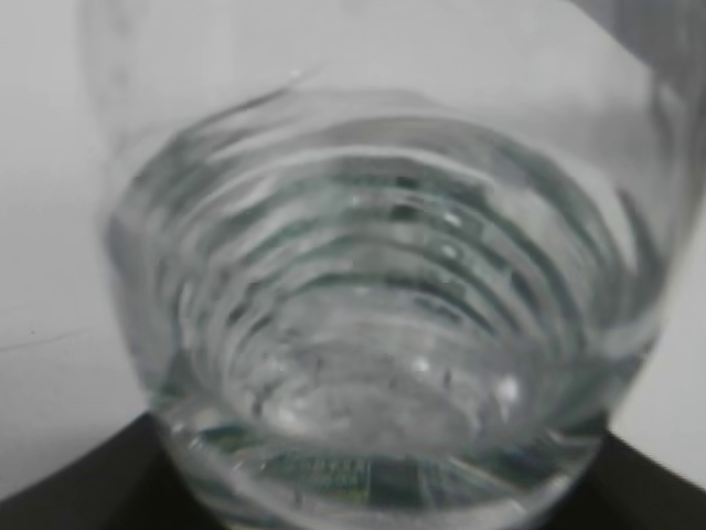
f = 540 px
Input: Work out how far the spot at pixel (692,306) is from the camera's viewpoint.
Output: 8.3 inches
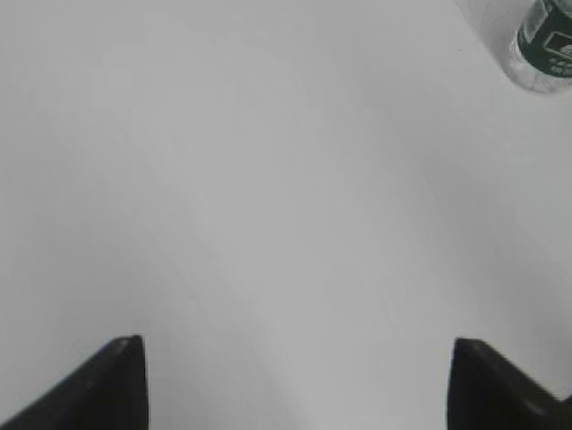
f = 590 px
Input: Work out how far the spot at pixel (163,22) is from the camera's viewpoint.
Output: 18.1 inches
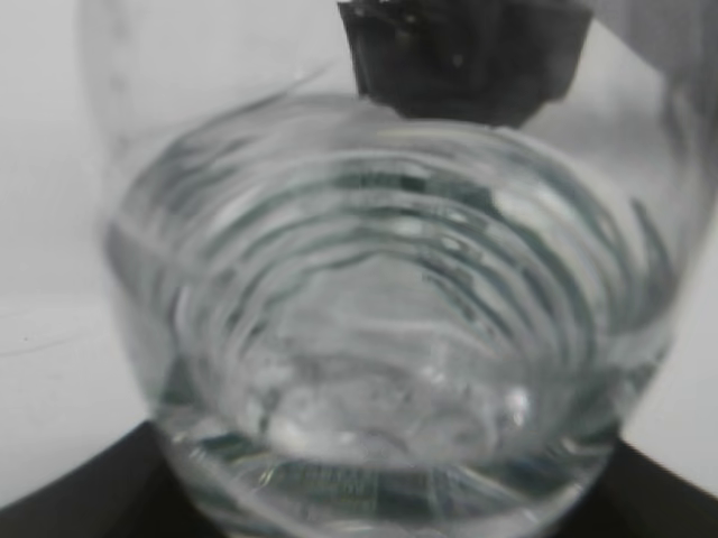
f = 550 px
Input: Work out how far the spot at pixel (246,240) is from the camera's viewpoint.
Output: 9.5 inches
